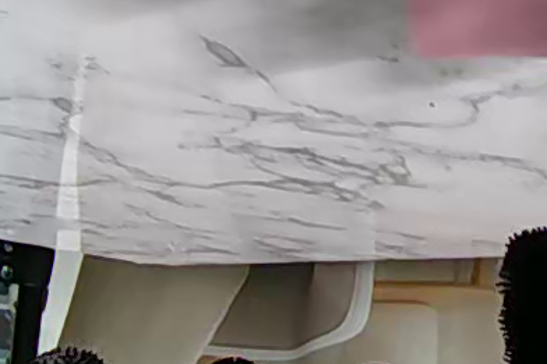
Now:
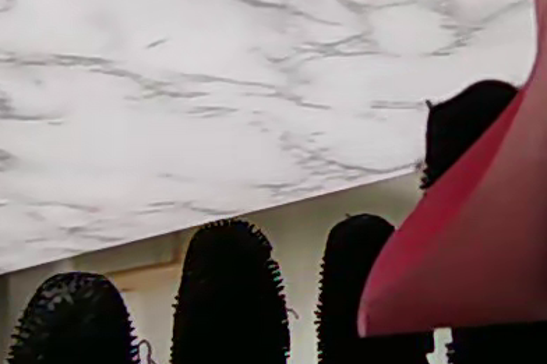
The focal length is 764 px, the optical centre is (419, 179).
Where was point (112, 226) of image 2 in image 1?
[426, 248]
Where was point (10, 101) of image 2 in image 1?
[410, 176]
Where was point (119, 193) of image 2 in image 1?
[453, 232]
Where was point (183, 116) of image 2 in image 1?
out of view
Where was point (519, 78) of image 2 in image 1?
out of view
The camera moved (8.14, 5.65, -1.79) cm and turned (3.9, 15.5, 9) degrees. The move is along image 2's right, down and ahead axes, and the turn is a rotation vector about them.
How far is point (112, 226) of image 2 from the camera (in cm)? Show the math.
In image 1: (426, 248)
Lens distortion: small
Corrected for the turn = (426, 248) rotated by (-3.9, -15.5, -9) degrees = (230, 319)
Shift in x = 230 - 112 = 118 px
Pixels from centre = 230 - 419 = -189 px
Depth = (focal length × move right - pixels from centre × move ahead) / shift = (764 × 8.14 - (-189) × (-1.79)) / 118 = (6218.96 - 338.31) / 118 = 5880.65 / 118 = 49.8 cm
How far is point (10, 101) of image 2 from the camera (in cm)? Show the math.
In image 1: (410, 176)
Lens distortion: small
Corrected for the turn = (410, 176) rotated by (-3.9, -15.5, -9) degrees = (202, 247)
Shift in x = 202 - 10 = 192 px
Pixels from centre = 202 - 419 = -217 px
Depth = (focal length × move right - pixels from centre × move ahead) / shift = (764 × 8.14 - (-217) × (-1.79)) / 192 = (6218.96 - 388.43) / 192 = 5830.53 / 192 = 30.4 cm
